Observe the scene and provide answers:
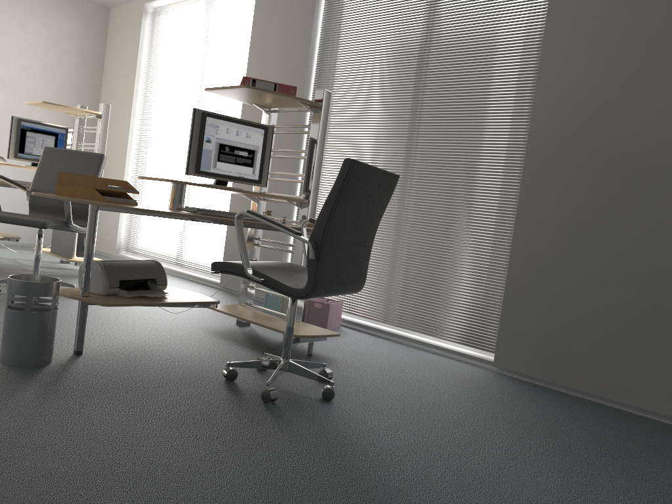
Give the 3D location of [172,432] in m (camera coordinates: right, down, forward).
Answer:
(-0.56, 0.62, 1.99)

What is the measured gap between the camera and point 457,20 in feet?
13.1

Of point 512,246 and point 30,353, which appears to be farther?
point 512,246

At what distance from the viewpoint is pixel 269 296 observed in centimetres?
449

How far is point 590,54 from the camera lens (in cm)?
332

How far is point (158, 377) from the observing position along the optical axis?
2.57m

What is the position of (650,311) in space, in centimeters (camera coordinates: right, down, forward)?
(165, 31, 306)

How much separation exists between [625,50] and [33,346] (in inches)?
131

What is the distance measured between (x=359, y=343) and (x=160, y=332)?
4.19 feet

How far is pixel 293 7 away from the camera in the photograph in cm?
498

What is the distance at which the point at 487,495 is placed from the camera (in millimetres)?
1842

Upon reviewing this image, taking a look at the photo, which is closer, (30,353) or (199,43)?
(30,353)

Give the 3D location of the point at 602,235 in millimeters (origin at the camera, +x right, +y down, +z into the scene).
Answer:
(1481, -89, 3231)

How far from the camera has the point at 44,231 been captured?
6935 mm

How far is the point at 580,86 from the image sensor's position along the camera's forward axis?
3.35 meters

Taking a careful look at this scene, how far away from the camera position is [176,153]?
6215 millimetres

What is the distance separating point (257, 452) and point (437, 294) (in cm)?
230

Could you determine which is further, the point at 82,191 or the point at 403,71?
the point at 403,71

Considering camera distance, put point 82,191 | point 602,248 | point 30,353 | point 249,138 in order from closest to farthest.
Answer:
point 30,353 → point 82,191 → point 602,248 → point 249,138

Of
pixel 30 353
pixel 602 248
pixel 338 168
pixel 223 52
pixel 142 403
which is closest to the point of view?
pixel 142 403

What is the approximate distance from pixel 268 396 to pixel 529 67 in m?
2.59

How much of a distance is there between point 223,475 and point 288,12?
168 inches

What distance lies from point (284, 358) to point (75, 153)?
2665 millimetres
